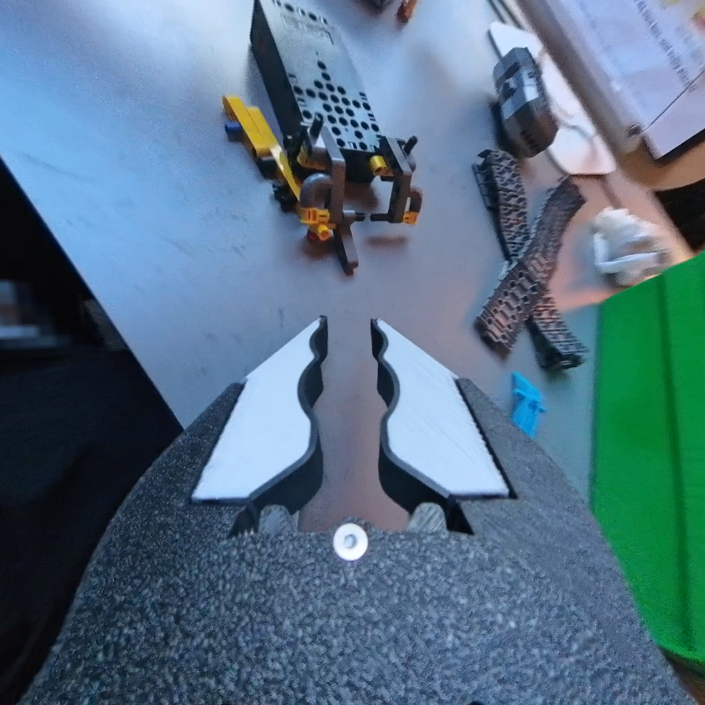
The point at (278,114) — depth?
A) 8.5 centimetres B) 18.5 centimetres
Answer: B) 18.5 centimetres
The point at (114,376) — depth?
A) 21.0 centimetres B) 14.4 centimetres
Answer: A) 21.0 centimetres
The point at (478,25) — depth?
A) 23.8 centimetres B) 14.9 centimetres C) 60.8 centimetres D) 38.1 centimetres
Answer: D) 38.1 centimetres
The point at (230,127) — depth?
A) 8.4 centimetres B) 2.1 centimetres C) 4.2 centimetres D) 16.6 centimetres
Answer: D) 16.6 centimetres
